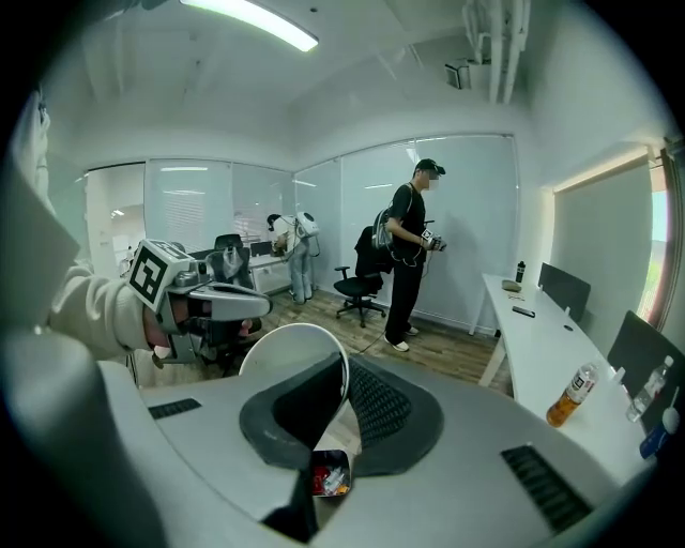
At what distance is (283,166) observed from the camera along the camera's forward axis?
2.585 m

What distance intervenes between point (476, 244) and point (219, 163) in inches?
141.50

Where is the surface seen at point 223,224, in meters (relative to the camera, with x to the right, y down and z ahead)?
(-1.865, -0.812, 2.046)

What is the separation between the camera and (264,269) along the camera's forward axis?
2.774 meters

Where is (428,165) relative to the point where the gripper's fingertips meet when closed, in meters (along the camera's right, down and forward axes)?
(0.656, -0.948, 0.955)

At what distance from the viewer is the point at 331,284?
9.705 feet

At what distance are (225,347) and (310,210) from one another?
2504mm

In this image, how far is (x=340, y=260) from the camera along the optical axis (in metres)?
2.686

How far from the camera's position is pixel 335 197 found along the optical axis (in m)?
2.448

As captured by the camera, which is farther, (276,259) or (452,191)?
(276,259)

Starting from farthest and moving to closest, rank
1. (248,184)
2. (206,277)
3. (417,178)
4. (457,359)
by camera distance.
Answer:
(248,184)
(457,359)
(417,178)
(206,277)

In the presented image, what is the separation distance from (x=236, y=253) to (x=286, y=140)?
8.094 ft

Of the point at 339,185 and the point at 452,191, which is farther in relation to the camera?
the point at 339,185

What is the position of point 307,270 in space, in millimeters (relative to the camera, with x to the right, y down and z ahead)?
(-622, -122, 2542)

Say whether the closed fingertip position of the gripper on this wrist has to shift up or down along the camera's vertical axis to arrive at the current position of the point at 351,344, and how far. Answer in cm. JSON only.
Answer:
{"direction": "down", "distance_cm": 65.0}

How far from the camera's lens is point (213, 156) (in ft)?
5.374

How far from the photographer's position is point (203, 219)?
5.929ft

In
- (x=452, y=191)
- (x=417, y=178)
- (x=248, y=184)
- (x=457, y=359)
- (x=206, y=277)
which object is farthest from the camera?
(x=248, y=184)

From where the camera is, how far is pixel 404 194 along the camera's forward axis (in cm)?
112.7

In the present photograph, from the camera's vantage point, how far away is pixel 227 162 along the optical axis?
6.022ft

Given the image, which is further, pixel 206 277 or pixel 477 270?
pixel 477 270

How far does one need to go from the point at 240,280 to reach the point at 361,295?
1.507 m

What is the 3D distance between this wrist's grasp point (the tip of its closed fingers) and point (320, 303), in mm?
2544

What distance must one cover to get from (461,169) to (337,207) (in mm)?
1786

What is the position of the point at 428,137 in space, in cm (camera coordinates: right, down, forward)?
(97.6, -168.0, 146.4)

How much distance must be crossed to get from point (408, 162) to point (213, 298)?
231.4cm

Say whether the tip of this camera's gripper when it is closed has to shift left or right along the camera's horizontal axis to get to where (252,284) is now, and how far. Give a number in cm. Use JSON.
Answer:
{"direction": "left", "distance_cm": 127.3}
